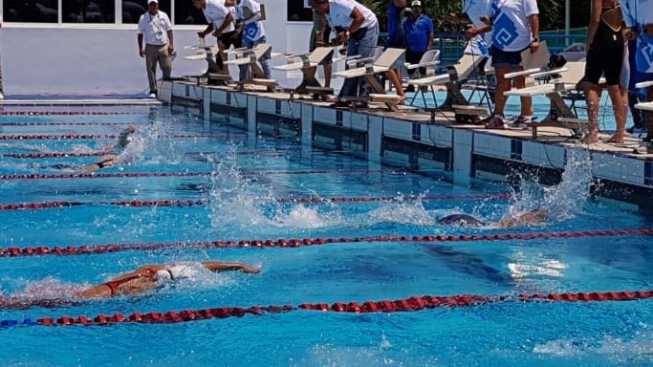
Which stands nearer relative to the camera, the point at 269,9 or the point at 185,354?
the point at 185,354

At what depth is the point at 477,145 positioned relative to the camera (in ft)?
35.8

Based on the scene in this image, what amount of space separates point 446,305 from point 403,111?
763 cm

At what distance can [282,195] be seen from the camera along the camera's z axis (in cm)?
972

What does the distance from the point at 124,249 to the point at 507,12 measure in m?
4.88

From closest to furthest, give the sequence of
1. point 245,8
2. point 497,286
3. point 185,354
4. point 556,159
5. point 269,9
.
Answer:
1. point 185,354
2. point 497,286
3. point 556,159
4. point 245,8
5. point 269,9

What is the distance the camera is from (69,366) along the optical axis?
513 centimetres

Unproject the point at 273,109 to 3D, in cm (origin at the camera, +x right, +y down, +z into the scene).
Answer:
(-63, -90, 1567)

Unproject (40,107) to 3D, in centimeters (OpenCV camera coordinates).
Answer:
(-398, -106, 1827)

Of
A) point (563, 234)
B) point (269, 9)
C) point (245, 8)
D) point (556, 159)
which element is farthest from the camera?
point (269, 9)

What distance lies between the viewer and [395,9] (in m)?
14.4

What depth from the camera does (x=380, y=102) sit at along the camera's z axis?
1354cm

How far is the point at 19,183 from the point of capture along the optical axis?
10.4 metres

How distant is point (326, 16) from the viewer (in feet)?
52.2

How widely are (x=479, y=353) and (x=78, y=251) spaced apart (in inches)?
114

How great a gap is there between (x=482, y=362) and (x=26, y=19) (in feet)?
52.9

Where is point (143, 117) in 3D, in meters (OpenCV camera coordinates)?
(-2.42, -0.88, 17.34)

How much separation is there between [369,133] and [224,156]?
4.88 ft

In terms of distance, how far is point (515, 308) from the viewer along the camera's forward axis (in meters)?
5.90

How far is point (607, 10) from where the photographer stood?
31.9 feet

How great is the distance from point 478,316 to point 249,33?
12750 millimetres

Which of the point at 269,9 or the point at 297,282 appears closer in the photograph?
the point at 297,282

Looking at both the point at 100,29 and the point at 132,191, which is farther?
the point at 100,29
